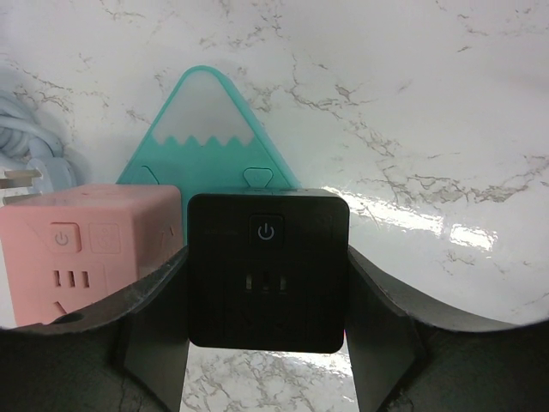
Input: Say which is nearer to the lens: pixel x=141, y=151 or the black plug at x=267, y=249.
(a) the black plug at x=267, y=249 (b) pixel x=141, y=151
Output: a
